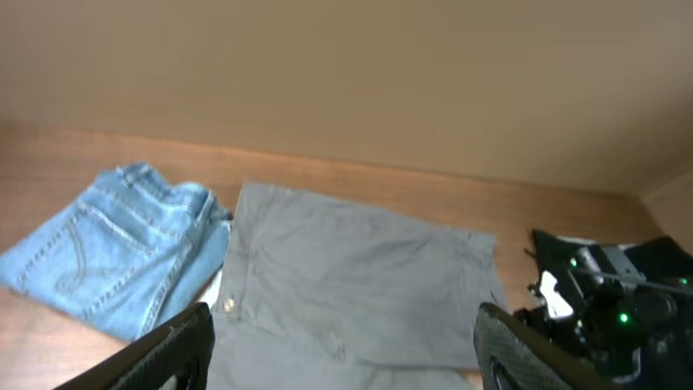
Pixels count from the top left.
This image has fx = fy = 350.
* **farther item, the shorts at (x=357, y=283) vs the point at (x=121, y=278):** shorts at (x=357, y=283)
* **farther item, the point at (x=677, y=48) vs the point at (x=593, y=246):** point at (x=677, y=48)
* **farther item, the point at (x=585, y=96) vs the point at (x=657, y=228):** point at (x=657, y=228)
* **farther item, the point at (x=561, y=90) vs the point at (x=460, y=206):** point at (x=460, y=206)
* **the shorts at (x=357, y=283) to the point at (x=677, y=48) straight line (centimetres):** 65.3
